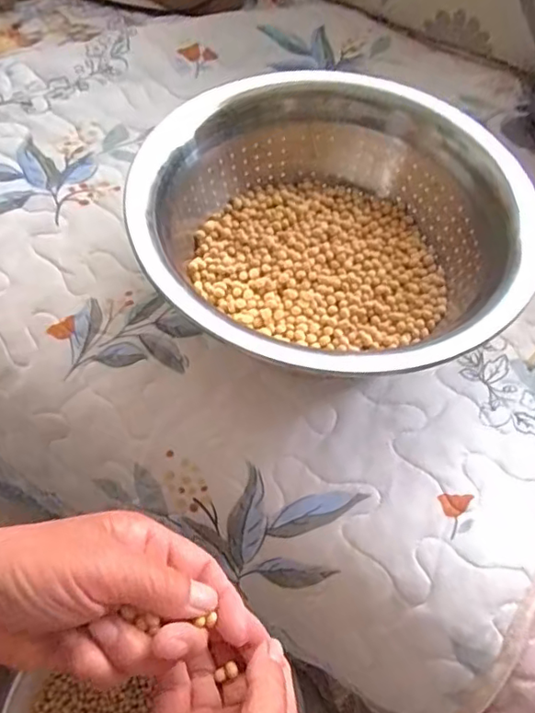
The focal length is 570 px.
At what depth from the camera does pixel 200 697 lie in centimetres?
28.6

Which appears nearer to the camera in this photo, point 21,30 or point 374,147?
point 374,147

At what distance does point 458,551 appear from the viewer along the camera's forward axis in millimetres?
349

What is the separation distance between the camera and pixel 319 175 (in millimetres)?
475

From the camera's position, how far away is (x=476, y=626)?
336 mm

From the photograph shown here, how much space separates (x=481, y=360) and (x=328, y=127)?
212mm

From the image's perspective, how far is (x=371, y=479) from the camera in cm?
36.7

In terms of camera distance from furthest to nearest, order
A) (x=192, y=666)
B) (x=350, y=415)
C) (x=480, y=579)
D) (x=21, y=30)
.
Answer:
(x=21, y=30)
(x=350, y=415)
(x=480, y=579)
(x=192, y=666)

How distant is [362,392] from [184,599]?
196mm

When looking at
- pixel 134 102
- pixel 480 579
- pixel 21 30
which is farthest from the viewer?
pixel 21 30

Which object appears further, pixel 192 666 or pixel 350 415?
pixel 350 415

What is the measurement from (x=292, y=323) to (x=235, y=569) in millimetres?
171

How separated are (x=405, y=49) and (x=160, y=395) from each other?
49.8 centimetres

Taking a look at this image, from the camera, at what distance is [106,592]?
23.9 cm

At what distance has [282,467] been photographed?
370 mm

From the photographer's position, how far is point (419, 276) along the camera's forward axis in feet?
1.393

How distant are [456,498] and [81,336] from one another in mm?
282

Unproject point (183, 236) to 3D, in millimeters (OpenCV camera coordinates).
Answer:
(-62, -88, 424)

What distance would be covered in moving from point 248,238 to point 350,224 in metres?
0.081

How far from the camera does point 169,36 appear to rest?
58.6 centimetres

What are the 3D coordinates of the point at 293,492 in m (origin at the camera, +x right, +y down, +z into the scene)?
(0.017, 0.089, 0.364)

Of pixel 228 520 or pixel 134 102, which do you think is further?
pixel 134 102

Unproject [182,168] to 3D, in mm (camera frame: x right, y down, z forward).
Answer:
(-60, -131, 406)
